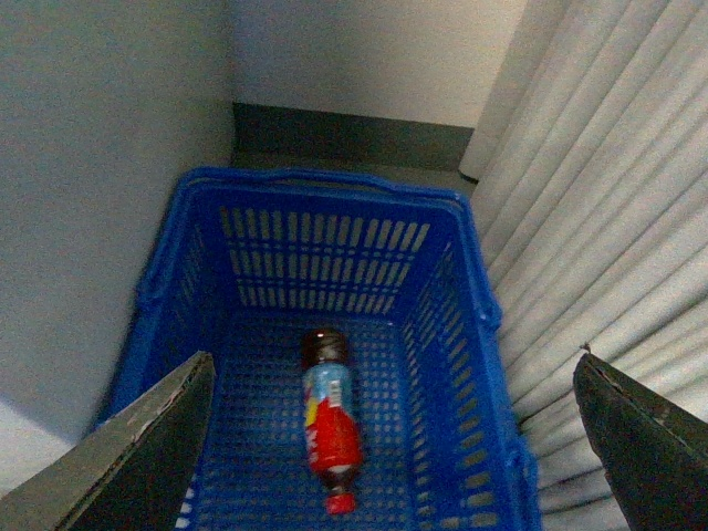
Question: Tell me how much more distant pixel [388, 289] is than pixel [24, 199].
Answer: 38.6cm

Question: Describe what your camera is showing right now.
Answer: A bottle with a dark top and a red lower part lies in a blue plastic crate, with a pale wall on the left, a whitish pleated curtain on the right and two dark gripper fingers in the foreground.

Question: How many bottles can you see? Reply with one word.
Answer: One

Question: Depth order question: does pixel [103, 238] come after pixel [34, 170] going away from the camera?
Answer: yes

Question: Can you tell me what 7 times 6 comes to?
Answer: It's 42.

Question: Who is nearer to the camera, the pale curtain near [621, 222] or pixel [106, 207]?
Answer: pixel [106, 207]

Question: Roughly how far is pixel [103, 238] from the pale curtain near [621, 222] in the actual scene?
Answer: 43.4cm

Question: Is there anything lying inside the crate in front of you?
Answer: Yes, a bottle is lying in it.

